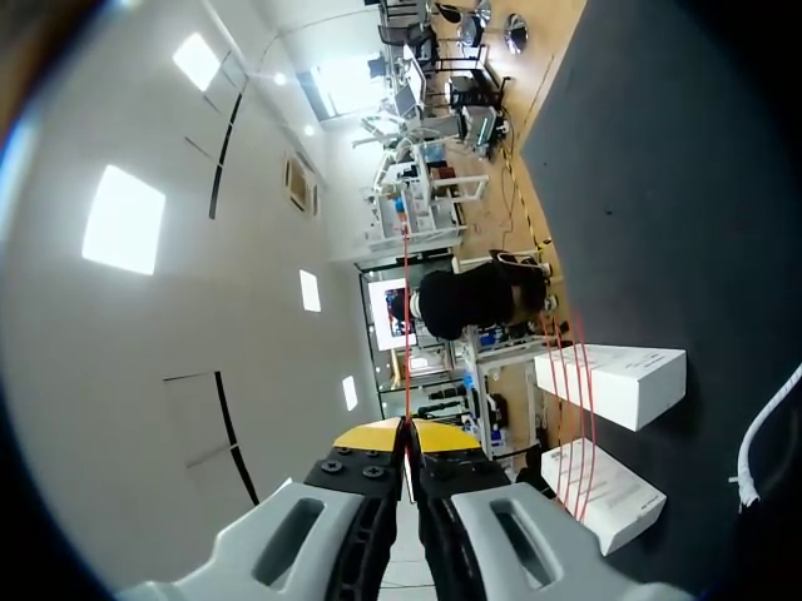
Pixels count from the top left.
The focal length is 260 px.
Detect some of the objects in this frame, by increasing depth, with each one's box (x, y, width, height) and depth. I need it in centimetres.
1. computer monitor: [395, 85, 24, 34], 175.3 cm
2. white metal frame: [452, 250, 103, 208], 189.0 cm
3. white metal frame: [411, 143, 79, 61], 272.5 cm

